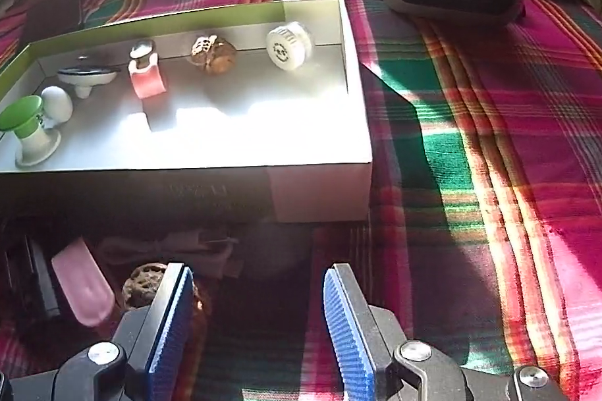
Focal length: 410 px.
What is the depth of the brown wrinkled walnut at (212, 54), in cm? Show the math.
Physical size ~ 2.8 cm
Edge pixels: (193, 45), (233, 65)
Size in the image = sqrt((233 - 193)**2 + (65 - 45)**2) = 45 px
Depth = focal length * physical size / size in the image = 410 * 2.8 / 45 = 25.5 cm
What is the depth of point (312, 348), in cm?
13.3
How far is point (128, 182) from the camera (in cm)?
16.0
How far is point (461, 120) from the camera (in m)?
0.20
